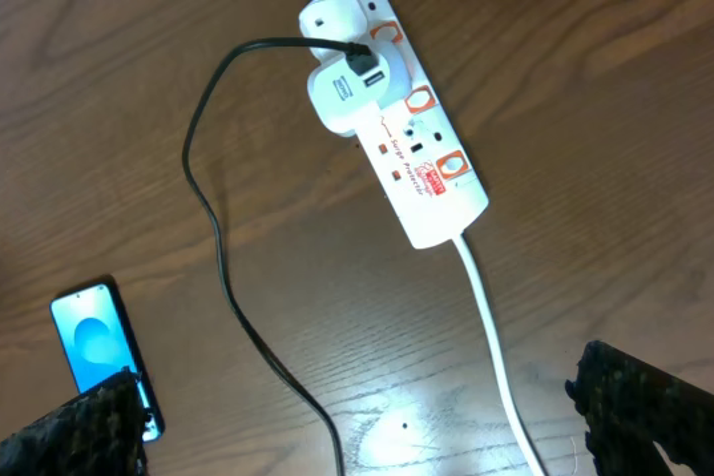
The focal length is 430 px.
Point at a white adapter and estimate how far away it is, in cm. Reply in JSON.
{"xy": [375, 101], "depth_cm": 28.7}
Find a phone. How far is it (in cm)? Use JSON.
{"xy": [88, 310], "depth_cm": 40.5}
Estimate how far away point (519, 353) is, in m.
0.34
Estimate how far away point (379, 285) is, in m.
0.35
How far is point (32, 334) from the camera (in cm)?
43.0
